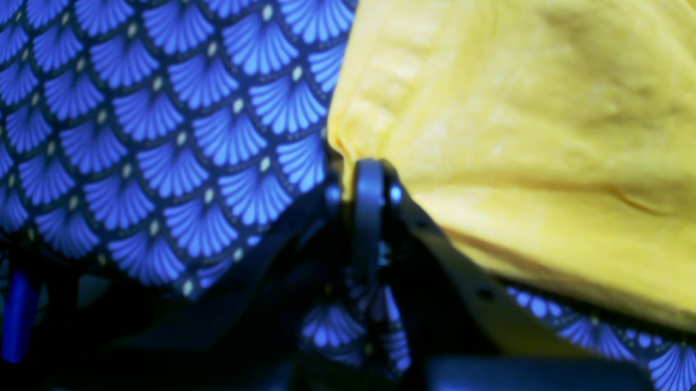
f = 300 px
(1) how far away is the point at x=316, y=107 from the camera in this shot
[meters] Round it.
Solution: 0.12 meters
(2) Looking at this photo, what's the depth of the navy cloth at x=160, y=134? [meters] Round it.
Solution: 0.13 meters
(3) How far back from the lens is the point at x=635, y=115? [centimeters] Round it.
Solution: 11 centimeters
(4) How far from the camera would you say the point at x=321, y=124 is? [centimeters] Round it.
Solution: 12 centimeters
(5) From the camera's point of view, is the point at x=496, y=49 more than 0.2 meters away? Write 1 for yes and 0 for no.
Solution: 0
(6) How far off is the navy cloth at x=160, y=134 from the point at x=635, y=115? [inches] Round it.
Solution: 7 inches
